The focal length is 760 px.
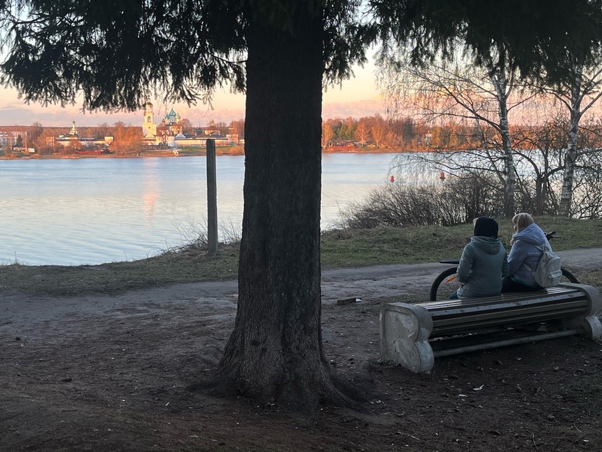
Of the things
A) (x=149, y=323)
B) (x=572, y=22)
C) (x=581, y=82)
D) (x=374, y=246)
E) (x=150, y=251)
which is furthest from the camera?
(x=150, y=251)

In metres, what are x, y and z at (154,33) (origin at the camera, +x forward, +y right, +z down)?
(6.67, -1.31, -1.72)

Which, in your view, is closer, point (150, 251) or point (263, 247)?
point (263, 247)

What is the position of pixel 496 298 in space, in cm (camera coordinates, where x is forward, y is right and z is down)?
(678, 170, 63)

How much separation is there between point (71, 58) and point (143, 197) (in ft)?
137

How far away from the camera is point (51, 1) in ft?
16.8

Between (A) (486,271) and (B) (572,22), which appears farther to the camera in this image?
(A) (486,271)

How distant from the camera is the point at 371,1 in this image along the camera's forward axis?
5.82 metres

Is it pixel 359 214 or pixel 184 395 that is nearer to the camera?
pixel 184 395

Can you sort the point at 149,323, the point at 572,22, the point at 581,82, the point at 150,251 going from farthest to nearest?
1. the point at 150,251
2. the point at 149,323
3. the point at 581,82
4. the point at 572,22

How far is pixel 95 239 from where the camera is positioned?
26677 mm

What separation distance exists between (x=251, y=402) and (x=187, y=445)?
121 centimetres

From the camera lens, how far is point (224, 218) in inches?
1266

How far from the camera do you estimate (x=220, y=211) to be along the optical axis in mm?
36344

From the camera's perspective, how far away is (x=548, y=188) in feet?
80.5

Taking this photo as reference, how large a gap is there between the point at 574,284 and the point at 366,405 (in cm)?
300

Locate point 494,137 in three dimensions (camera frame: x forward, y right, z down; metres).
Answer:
(24.40, 6.14, -2.81)

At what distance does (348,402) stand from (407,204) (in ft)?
58.9

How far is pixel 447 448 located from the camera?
4.90m

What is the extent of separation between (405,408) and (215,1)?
3.58 meters

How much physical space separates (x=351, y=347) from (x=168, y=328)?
2075 millimetres

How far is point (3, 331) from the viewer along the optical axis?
8305 mm

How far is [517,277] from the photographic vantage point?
7.40 meters
